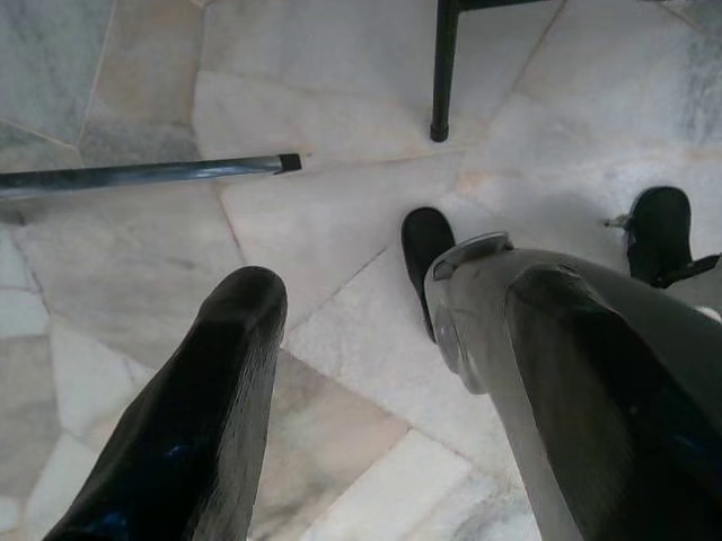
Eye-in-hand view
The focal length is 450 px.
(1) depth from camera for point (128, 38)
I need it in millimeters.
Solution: 554 mm
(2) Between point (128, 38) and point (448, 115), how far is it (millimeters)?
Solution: 411 mm
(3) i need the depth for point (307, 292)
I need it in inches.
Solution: 23.5 in
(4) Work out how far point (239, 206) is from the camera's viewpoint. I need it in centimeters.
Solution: 58.1 cm
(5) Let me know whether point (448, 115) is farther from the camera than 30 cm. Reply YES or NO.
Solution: YES
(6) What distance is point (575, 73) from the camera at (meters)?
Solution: 0.544 m
